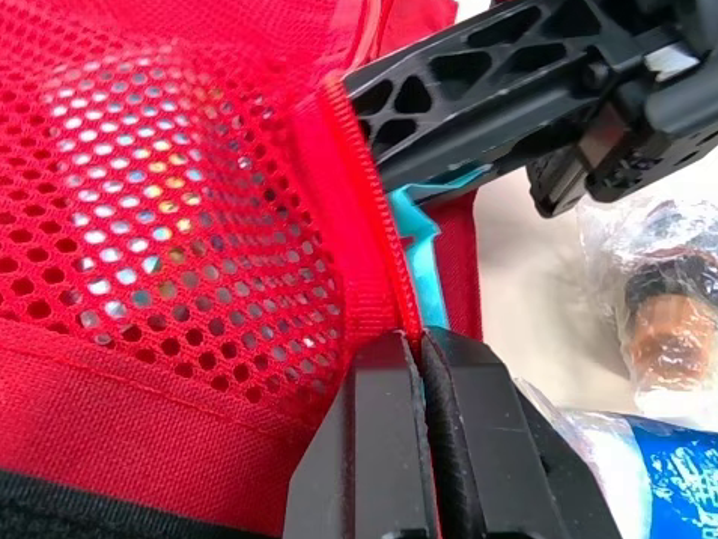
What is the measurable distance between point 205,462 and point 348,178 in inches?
2.06

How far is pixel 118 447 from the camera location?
8.3 cm

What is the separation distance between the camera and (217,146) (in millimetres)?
116

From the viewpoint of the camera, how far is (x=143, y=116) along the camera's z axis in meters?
0.114

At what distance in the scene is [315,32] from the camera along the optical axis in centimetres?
18.0

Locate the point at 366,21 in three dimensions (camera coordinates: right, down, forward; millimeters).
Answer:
(2, -78, 188)

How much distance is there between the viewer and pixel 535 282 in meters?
0.176

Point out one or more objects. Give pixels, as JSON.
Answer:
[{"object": "teal-edged clear packet", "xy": [411, 226]}]

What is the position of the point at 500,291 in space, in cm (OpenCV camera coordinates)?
(4.1, 0.6, 17.1)

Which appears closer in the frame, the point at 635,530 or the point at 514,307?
the point at 635,530

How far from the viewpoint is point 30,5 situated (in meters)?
0.150

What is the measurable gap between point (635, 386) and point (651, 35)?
0.089 meters

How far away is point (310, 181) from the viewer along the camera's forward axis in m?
0.112

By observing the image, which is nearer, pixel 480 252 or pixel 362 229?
pixel 362 229

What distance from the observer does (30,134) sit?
0.374 ft

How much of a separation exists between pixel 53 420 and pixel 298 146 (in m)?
0.064

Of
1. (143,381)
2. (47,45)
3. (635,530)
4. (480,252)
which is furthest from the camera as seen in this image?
(480,252)

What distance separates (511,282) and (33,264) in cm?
12.6
